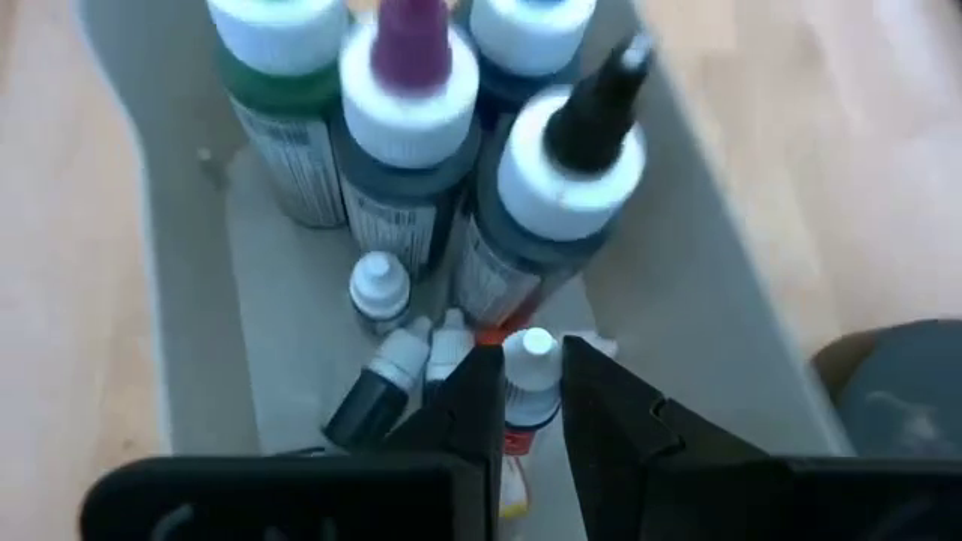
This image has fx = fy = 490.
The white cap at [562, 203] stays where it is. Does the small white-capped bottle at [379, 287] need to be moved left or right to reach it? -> right
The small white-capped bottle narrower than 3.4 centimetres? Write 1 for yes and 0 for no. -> 1
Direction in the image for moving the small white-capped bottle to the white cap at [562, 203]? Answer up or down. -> up
